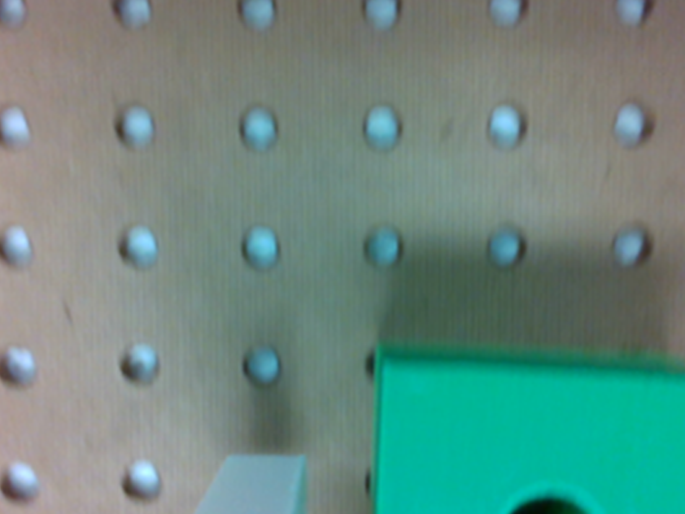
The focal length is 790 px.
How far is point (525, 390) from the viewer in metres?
0.132

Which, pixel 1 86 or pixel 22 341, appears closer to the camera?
pixel 22 341

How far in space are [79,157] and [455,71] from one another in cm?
7.8

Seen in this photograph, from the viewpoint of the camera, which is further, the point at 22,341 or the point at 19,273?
the point at 19,273

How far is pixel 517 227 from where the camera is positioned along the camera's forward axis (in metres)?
0.162

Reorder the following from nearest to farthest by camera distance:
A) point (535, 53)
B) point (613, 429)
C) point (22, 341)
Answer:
point (22, 341)
point (613, 429)
point (535, 53)

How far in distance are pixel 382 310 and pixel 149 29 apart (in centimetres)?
7.4

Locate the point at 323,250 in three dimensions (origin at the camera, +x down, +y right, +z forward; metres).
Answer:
(-0.001, -0.004, 0.163)

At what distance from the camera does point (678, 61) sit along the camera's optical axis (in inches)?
6.35

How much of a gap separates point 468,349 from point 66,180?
0.088 metres

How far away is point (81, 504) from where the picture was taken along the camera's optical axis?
0.031 m

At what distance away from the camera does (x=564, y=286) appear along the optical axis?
16.2 centimetres

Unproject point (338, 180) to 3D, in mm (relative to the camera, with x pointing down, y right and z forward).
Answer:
(-16, -1, 162)

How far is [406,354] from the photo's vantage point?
14.8 cm

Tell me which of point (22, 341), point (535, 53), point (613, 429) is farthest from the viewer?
point (535, 53)

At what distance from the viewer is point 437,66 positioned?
16.2 centimetres

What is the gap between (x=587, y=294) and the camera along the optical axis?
162 millimetres

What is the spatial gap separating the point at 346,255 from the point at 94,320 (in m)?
0.053

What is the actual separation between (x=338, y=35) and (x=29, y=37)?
0.062 metres

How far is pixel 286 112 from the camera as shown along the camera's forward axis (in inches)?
6.39

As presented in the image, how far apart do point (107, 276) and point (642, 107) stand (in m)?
0.113

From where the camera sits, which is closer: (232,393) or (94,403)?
(94,403)

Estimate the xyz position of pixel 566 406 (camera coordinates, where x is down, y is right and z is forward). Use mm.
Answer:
(25, 37, 132)
